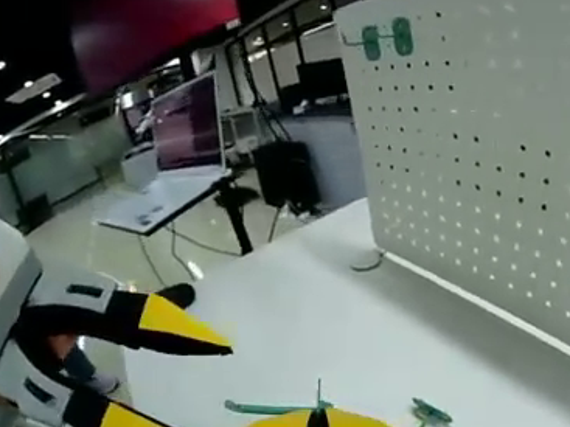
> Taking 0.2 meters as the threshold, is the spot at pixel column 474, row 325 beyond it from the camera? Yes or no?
yes
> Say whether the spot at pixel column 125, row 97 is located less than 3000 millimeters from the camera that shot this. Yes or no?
no
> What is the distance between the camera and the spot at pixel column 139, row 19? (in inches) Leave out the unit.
23.9
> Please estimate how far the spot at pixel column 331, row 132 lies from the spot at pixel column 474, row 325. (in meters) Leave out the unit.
2.152
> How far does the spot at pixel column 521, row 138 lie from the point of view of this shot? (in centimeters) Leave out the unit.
23.1
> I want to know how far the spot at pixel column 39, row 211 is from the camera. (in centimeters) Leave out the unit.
490.2
